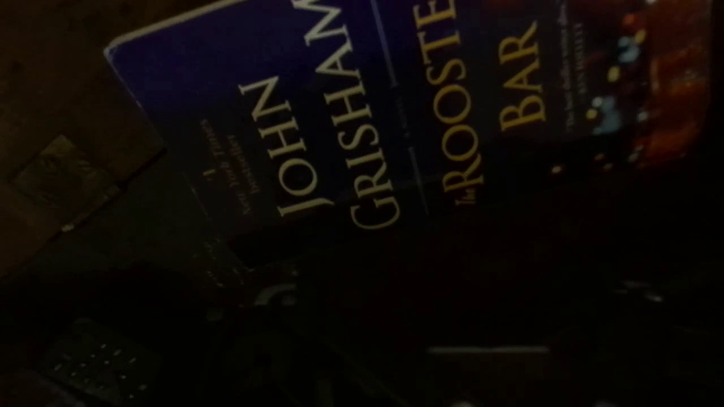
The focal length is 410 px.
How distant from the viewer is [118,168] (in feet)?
0.631

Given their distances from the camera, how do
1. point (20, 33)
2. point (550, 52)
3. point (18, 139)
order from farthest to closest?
point (18, 139) → point (20, 33) → point (550, 52)

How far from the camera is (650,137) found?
15.7cm

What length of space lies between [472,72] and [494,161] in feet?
0.118

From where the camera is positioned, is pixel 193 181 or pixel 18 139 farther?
pixel 18 139

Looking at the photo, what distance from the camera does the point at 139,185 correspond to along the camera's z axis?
7.76 inches

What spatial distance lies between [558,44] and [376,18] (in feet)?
0.203

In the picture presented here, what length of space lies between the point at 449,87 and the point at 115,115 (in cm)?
14.2

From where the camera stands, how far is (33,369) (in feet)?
0.708

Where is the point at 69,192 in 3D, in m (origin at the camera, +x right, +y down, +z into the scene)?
(-0.141, -0.006, 0.198)

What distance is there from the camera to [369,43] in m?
0.137

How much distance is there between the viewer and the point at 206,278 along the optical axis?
0.746ft

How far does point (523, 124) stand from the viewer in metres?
0.153

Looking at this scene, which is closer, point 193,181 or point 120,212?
point 193,181

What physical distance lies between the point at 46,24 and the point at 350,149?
0.418 ft

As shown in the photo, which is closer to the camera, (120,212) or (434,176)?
(434,176)

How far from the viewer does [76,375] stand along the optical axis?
0.220 m

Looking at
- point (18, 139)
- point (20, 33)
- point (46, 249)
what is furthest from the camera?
point (46, 249)

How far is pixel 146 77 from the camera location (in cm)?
13.8

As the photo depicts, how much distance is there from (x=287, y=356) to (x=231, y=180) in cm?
8.0

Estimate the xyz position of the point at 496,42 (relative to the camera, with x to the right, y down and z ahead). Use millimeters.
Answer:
(44, -55, 139)

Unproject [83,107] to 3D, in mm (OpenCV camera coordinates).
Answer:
(-120, -42, 178)
